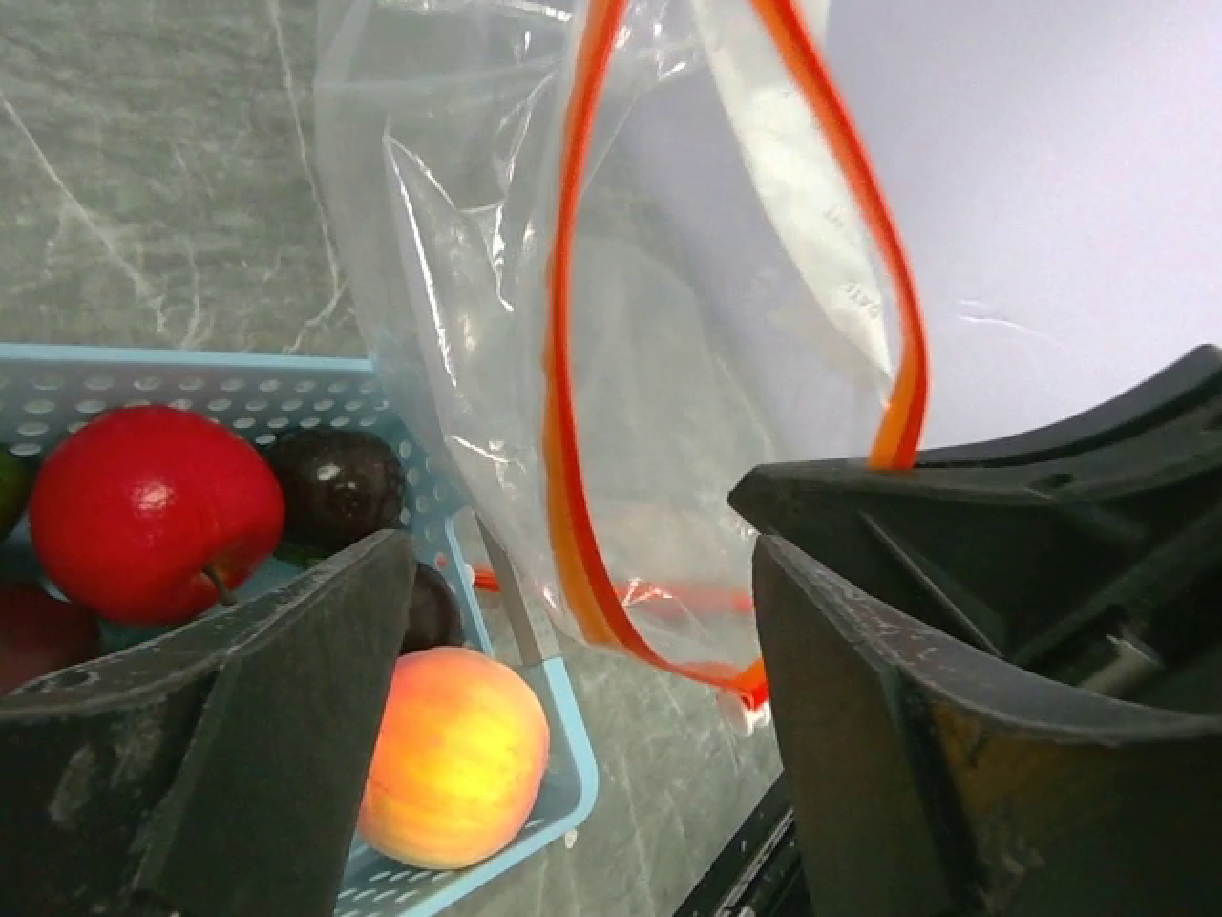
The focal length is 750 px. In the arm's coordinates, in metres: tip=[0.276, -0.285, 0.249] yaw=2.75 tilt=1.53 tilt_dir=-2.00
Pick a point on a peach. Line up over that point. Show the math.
Peach: at (461, 753)
Where the gripper would land: (219, 775)
Offset right in the image ≈ 0.045 m
Offset up in the image ≈ -0.004 m
Image right, in the arm's axes = (cos(yaw), sin(yaw)) = (cos(2.75), sin(2.75)) = (-0.924, 0.382)
Image up, in the arm's axes = (-sin(yaw), cos(yaw)) = (-0.382, -0.924)
Move = offset right × image right + offset up × image up = 0.045 × (-0.924, 0.382) + (-0.004) × (-0.382, -0.924) = (-0.040, 0.021) m
Goal = tip + move = (0.276, -0.285) + (-0.040, 0.021) = (0.236, -0.264) m
Distance to move = √((-0.040)² + 0.021²) = 0.045 m
Lined up before the move (within 0.02 m)? 0.045 ≥ 0.02, so no
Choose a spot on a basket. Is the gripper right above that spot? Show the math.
Basket: at (52, 386)
Where the gripper would land: (219, 775)
Offset right in the image ≈ -0.107 m
Offset up in the image ≈ 0.090 m
Image right, in the arm's axes = (cos(yaw), sin(yaw)) = (cos(2.75), sin(2.75)) = (-0.924, 0.382)
Image up, in the arm's axes = (-sin(yaw), cos(yaw)) = (-0.382, -0.924)
Move = offset right × image right + offset up × image up = -0.107 × (-0.924, 0.382) + 0.090 × (-0.382, -0.924) = (0.064, -0.124) m
Goal = tip + move = (0.276, -0.285) + (0.064, -0.124) = (0.340, -0.409) m
Distance to move = √(0.064² + (-0.124)²) = 0.140 m
Lined up (within 0.02 m)? 0.140 ≥ 0.02, so no
